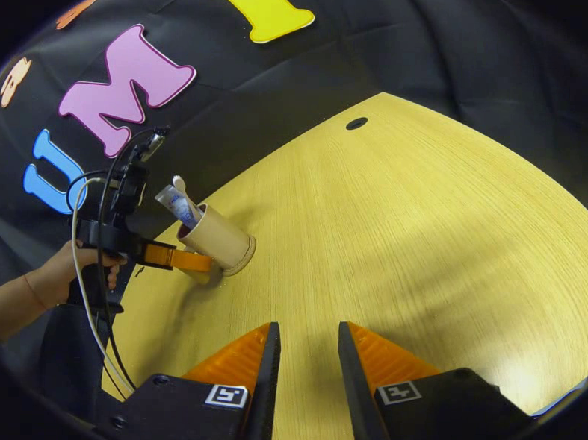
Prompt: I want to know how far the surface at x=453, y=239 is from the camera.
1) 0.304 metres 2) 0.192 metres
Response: 2

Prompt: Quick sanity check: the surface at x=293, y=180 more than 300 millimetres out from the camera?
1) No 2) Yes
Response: 2

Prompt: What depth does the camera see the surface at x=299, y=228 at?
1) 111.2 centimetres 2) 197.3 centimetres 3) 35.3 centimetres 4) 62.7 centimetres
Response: 3

